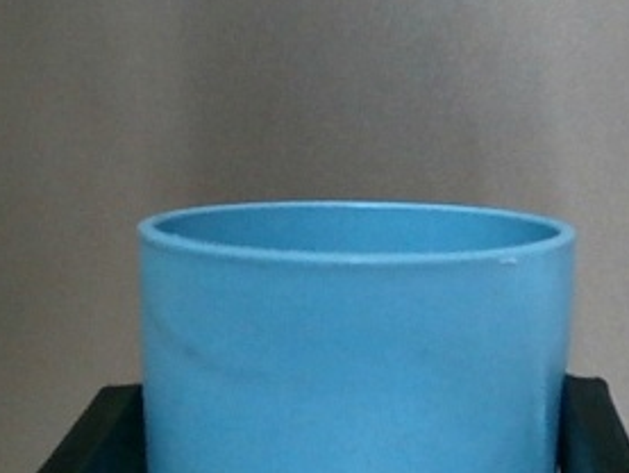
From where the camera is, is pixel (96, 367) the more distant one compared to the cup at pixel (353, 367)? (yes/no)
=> Yes
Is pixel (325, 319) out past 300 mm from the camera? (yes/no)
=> No
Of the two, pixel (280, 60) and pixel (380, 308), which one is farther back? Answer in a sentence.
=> Looking at pixel (280, 60) and pixel (380, 308), the one further back is pixel (280, 60).
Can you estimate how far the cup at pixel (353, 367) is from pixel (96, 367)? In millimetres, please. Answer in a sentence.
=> The distance of pixel (96, 367) from the cup at pixel (353, 367) is about 127 mm.
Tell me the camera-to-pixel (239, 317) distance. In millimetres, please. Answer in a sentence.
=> Pixel (239, 317) sits 131 mm from the camera.
